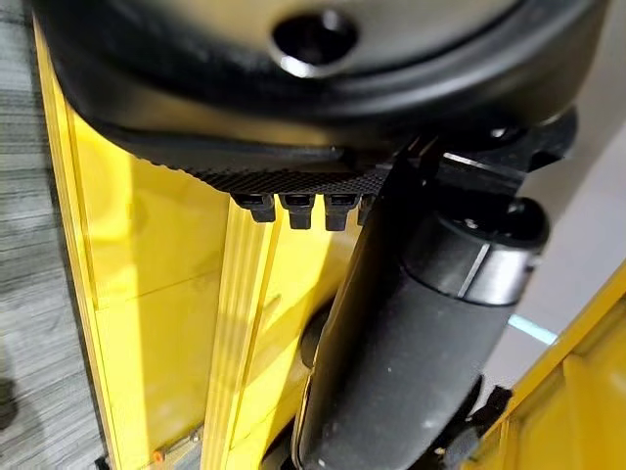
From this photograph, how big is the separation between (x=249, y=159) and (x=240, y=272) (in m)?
0.253

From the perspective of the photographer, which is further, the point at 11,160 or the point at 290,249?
the point at 11,160

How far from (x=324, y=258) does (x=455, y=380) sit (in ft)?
1.031

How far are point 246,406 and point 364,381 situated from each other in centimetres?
41.2

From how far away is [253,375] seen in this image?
38.5 centimetres

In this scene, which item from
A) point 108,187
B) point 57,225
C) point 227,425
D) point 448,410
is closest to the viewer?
point 448,410

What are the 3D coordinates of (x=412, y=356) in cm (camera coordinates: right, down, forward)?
(1.8, 2.3, 6.4)

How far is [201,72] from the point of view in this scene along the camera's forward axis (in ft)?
0.146

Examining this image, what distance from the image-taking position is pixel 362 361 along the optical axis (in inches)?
2.67

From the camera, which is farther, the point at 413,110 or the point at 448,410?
the point at 448,410

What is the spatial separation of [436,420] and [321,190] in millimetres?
73

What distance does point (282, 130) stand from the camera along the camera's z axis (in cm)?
5.3

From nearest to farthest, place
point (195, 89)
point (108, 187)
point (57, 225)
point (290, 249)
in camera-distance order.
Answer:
point (195, 89)
point (290, 249)
point (108, 187)
point (57, 225)

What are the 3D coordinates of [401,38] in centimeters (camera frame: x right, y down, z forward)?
(1.0, -2.8, 4.1)

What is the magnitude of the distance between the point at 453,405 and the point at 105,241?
2.064ft

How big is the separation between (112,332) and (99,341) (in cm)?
2.7

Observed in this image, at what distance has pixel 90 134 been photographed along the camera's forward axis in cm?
44.6

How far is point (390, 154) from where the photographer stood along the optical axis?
6.2 centimetres

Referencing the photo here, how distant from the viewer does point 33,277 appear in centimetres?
63.4

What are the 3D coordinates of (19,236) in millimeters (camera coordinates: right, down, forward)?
(-610, -21, 583)

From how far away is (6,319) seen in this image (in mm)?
628

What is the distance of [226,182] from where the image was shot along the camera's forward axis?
9.3cm

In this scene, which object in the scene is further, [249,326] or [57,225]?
[57,225]
